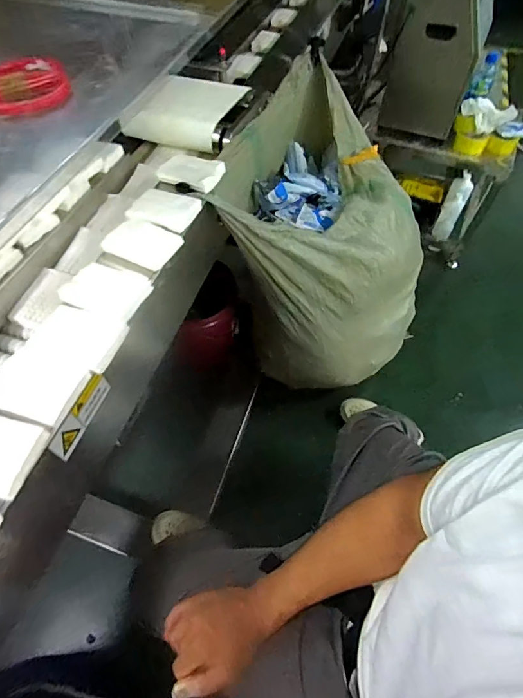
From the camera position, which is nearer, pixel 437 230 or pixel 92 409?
pixel 92 409

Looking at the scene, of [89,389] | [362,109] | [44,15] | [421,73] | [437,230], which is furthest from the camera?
[437,230]

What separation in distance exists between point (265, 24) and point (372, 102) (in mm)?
540

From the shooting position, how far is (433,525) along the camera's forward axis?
0.36 m

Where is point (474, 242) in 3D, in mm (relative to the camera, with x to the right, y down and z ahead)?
(926, -468, 1739)

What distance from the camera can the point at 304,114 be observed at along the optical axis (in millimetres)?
1114

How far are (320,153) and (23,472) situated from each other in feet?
3.84

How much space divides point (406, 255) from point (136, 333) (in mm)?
850

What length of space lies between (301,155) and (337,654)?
1094mm

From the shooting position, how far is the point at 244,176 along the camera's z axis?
83.6 centimetres

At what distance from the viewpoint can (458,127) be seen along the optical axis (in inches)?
58.66

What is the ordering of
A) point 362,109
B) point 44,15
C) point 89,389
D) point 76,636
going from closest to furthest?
point 89,389, point 44,15, point 76,636, point 362,109

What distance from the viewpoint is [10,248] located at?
0.56 meters

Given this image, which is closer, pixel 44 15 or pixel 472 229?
pixel 44 15

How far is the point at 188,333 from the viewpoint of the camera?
1.34 m

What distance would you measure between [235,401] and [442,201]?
1459 mm

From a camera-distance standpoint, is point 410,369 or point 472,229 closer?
point 410,369

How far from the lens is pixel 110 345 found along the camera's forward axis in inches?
18.97

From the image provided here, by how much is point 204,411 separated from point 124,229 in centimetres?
88.3

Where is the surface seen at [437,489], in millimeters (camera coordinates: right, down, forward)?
(161, 128, 372)

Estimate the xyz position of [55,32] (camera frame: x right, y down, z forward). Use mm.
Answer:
(-387, -592, 707)

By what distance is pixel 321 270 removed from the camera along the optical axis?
0.86 m

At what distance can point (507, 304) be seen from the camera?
1.74 meters
